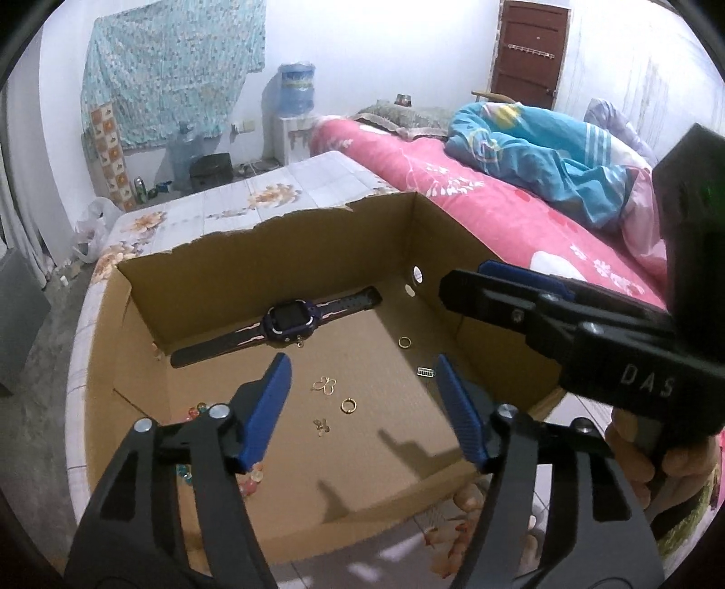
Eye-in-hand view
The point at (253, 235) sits 217 mm from the camera.
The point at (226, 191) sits 510 mm from the camera.
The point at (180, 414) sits 194 mm from the camera.
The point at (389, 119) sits 716 mm from the camera.
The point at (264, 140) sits 1779 mm from the camera.
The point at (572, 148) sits 509 mm from the camera.
